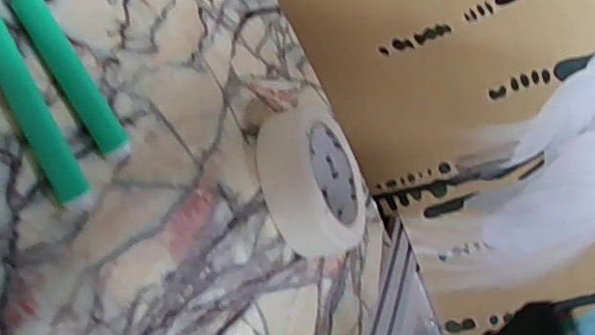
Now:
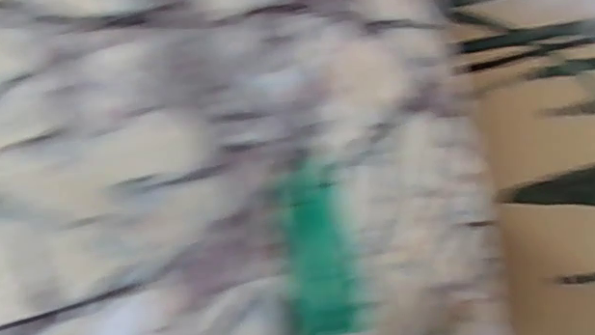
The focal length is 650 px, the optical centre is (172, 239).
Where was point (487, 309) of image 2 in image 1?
[299, 99]
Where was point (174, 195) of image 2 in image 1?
out of view
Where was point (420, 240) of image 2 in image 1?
[188, 35]
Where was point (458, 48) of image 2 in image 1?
out of view
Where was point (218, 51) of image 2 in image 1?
out of view
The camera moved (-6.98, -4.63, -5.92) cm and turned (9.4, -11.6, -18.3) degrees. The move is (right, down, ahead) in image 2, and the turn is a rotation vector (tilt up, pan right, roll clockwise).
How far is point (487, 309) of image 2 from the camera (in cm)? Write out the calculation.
In image 1: (299, 99)
Lens distortion: too large to triangulate
Depth ~ 60.7 cm
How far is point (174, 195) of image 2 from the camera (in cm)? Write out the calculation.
In image 1: out of view, so can't triangulate
Depth ~ 30.2 cm
